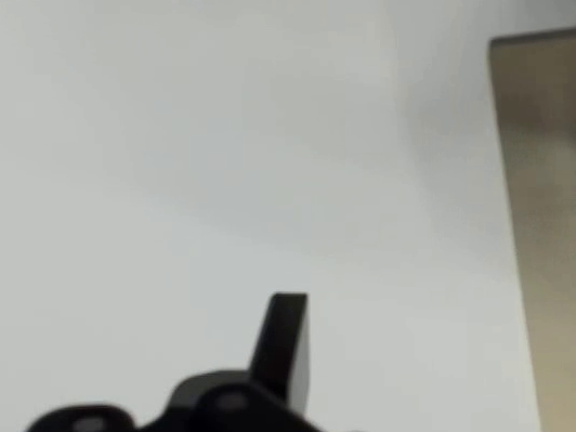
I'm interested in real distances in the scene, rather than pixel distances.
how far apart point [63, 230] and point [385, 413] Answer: Around 18 cm
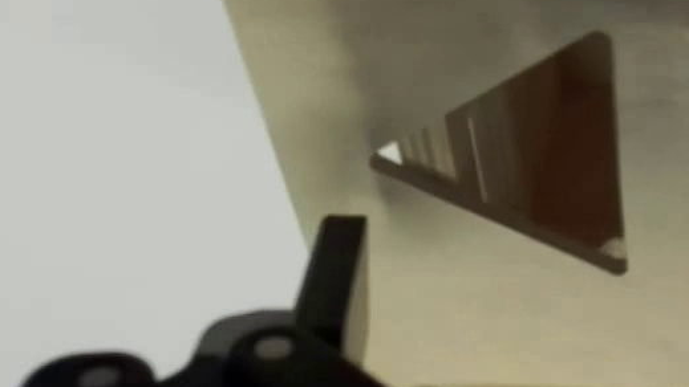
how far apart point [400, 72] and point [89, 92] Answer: Around 22 cm
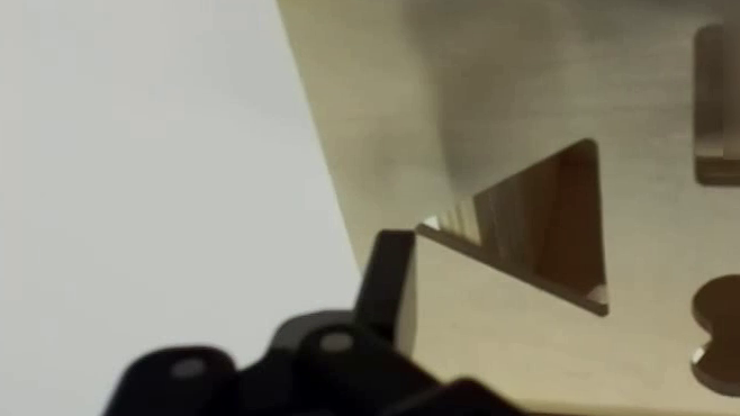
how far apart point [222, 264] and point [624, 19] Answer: Around 30 cm
